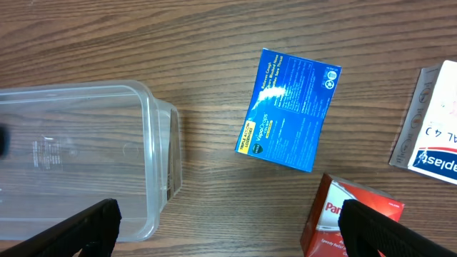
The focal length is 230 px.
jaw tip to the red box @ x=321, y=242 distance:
185 mm.
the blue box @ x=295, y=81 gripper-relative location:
Right by 70 mm / up by 16 mm / forward by 162 mm.
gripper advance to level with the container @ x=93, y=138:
195 mm.
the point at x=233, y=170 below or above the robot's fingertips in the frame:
Above.
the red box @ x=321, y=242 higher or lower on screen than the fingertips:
Lower.
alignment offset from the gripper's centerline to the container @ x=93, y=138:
Left by 175 mm / down by 67 mm.
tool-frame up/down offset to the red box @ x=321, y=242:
Down by 130 mm.
